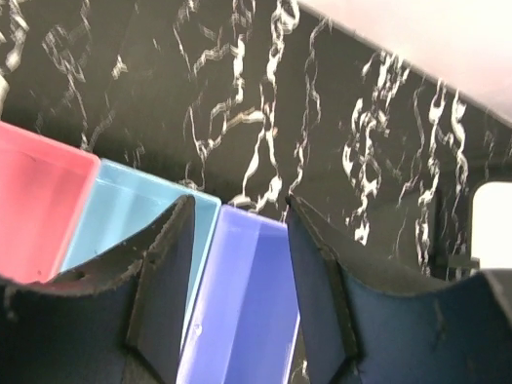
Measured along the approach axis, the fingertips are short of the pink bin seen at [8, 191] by 55 mm.
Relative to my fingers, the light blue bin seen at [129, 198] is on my left.
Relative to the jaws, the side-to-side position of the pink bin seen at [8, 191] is 146 mm left.
